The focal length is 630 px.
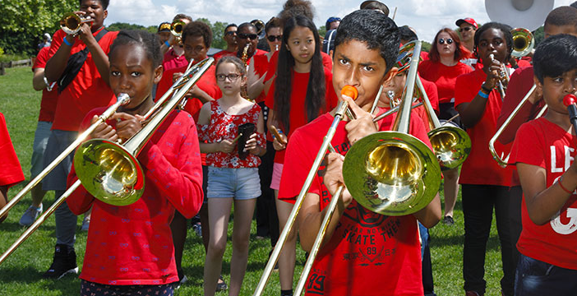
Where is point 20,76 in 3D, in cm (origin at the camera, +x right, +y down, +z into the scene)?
(-1349, -363, 3270)

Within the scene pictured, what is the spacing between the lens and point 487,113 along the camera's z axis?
548 centimetres

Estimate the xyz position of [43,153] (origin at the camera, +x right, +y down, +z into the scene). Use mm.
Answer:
(-2750, 61, 7251)

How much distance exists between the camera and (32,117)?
61.6 feet

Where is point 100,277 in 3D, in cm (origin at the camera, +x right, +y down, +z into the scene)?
(-92, 64, 316)

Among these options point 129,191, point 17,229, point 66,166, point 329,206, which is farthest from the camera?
point 17,229

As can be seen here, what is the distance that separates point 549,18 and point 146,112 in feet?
10.4

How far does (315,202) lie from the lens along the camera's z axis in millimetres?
2454

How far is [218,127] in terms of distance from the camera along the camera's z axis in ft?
18.3

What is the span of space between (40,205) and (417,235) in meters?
7.16

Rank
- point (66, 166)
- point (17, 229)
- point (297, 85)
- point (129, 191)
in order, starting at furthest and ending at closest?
point (17, 229)
point (66, 166)
point (297, 85)
point (129, 191)

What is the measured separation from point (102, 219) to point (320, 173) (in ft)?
4.41

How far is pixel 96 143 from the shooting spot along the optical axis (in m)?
2.78

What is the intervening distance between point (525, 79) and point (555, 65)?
4.90 feet

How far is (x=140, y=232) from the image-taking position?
127 inches

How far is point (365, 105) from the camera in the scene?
101 inches

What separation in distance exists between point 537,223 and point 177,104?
1911 millimetres

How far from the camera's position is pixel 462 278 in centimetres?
634

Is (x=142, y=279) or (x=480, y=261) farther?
(x=480, y=261)

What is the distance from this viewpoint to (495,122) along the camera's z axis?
550cm

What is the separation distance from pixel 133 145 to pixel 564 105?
197 cm

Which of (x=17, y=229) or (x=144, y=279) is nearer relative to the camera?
(x=144, y=279)

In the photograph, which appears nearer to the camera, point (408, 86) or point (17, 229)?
point (408, 86)
